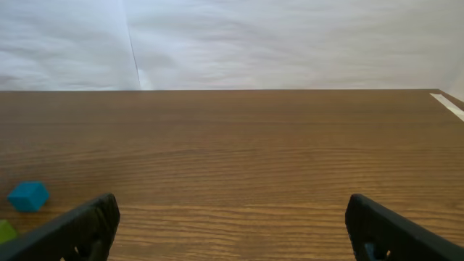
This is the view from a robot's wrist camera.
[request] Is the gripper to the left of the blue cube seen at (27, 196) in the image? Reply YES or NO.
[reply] NO
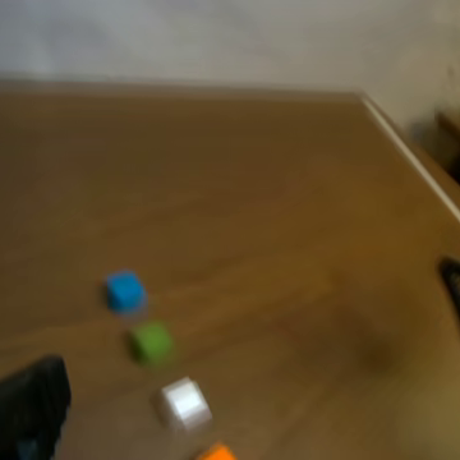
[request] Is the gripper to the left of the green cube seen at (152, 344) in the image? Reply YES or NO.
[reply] NO
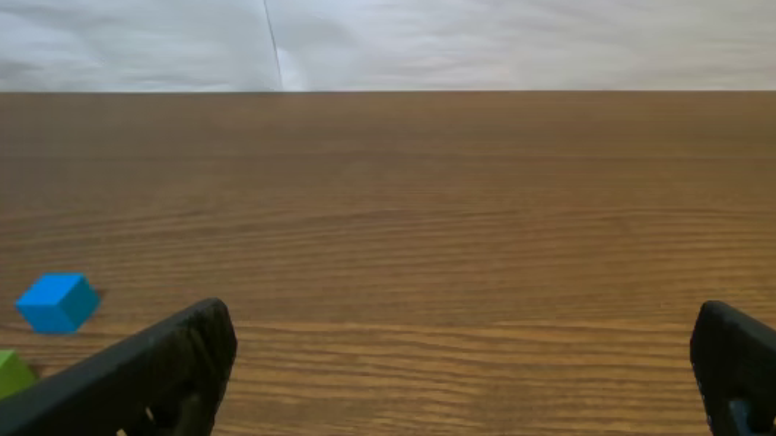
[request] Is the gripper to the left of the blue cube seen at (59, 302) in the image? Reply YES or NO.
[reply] NO
